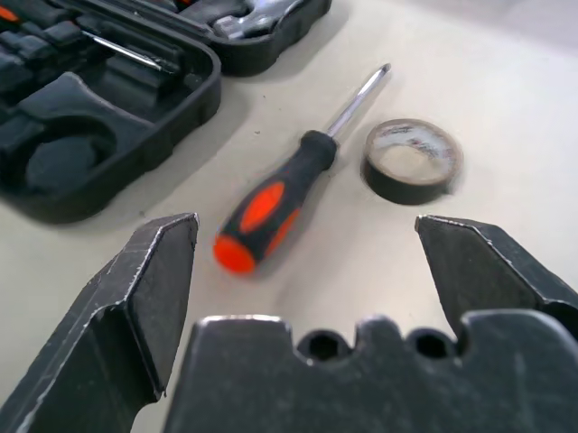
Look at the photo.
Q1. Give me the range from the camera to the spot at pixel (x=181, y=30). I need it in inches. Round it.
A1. 9

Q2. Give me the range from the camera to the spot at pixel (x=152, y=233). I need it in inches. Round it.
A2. 3

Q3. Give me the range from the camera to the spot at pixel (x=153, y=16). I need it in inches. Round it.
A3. 9

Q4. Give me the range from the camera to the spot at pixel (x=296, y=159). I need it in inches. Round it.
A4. 7

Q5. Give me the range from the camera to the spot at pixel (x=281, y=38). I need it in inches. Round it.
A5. 9

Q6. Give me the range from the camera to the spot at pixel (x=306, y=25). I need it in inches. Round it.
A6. 11

